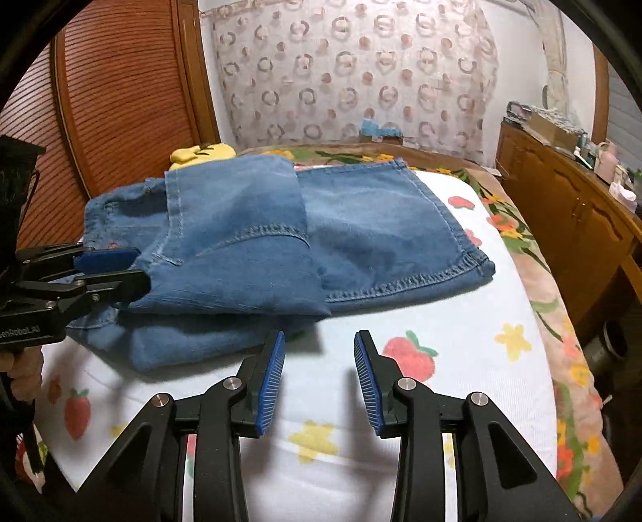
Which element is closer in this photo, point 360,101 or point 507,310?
point 507,310

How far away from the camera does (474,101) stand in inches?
49.62

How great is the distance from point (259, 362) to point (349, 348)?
2.97 inches

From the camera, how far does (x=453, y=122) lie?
144.3 cm

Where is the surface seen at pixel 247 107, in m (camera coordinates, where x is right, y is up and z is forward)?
(-0.587, 1.469, 1.751)

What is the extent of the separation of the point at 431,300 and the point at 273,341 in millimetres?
124

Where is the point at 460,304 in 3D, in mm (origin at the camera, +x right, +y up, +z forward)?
(108, -19, 167)

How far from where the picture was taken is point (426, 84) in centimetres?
132.2

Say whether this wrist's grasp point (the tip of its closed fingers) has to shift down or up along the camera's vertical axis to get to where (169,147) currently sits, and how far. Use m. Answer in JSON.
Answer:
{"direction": "up", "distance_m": 0.648}

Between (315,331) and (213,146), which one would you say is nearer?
(315,331)

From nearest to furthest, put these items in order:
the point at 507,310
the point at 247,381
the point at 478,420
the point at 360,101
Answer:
the point at 478,420, the point at 247,381, the point at 507,310, the point at 360,101

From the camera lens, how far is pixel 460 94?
1267 millimetres

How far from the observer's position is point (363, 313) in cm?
17.3

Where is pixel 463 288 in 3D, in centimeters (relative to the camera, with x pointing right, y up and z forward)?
(11.6, -0.7, 17.6)

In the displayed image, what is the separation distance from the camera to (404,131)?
1.66m

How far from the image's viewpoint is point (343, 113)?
1678 mm

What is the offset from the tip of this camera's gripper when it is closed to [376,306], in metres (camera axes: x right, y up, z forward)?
(0.042, 0.017, 0.046)

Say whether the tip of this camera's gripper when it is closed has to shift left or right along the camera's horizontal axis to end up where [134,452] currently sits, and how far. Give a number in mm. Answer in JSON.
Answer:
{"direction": "left", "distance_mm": 55}

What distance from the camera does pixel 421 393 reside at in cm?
7.2

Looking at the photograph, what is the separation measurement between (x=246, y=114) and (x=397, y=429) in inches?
92.87

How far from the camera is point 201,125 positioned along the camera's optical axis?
1078 millimetres

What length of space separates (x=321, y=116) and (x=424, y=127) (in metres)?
0.82

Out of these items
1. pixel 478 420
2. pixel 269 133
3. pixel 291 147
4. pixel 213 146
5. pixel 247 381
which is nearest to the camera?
pixel 478 420

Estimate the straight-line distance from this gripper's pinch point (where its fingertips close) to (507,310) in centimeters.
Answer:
15.1

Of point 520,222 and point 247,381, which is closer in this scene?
point 247,381

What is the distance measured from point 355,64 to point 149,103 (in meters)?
1.46

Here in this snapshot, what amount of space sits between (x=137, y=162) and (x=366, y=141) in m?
1.48
